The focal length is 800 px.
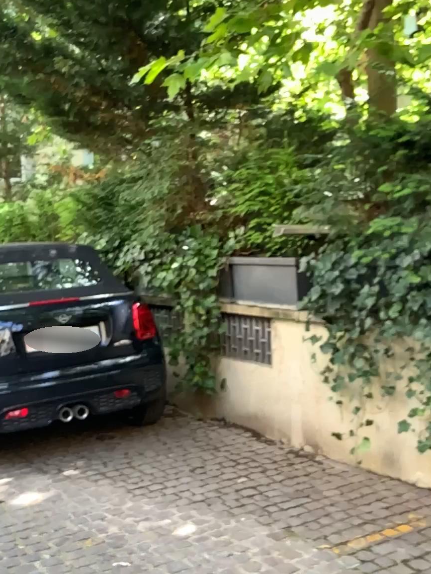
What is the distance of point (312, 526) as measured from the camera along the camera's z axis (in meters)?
3.81

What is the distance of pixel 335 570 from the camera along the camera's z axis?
331cm

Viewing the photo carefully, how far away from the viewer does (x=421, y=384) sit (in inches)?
164

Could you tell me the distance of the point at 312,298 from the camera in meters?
4.65

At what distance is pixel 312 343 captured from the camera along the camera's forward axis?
469 centimetres

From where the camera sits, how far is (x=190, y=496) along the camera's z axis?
434 cm

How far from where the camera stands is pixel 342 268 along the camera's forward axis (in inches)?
178
